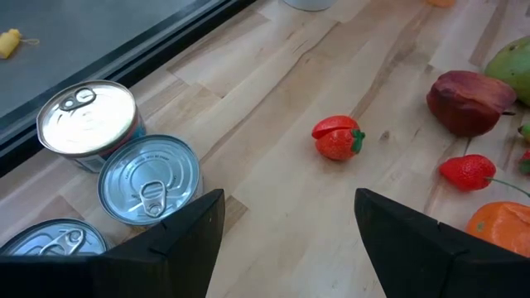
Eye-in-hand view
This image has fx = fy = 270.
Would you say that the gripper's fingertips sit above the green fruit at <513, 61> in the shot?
no
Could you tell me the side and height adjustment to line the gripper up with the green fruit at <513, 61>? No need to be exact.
right 28 centimeters and up 5 centimeters
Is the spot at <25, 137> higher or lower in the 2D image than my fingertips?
higher
